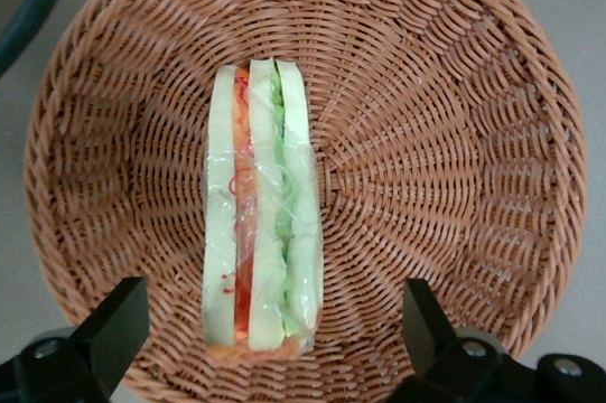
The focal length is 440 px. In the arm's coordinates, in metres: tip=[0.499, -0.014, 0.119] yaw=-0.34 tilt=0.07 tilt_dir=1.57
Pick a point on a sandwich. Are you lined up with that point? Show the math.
Sandwich: pixel (261, 219)
Spot straight below the gripper: (279, 280)
Gap right in the picture: about -0.009 m
Gap up in the picture: about 0.019 m
Picture right, in the arm's axes = (cos(yaw), sin(yaw)) = (cos(-0.34), sin(-0.34)) = (0.943, -0.333)
Picture up, in the arm's axes = (-sin(yaw), cos(yaw)) = (0.333, 0.943)
Move = gap right * picture right + gap up * picture up = -0.009 * (0.943, -0.333) + 0.019 * (0.333, 0.943) = (-0.002, 0.021) m
New position = tip + move = (0.499, -0.014) + (-0.002, 0.021) = (0.497, 0.007) m
Length of the move = sqrt((-0.002)^2 + 0.021^2) = 0.021 m
Lined up (within 0.02 m)? 0.021 >= 0.02, so no
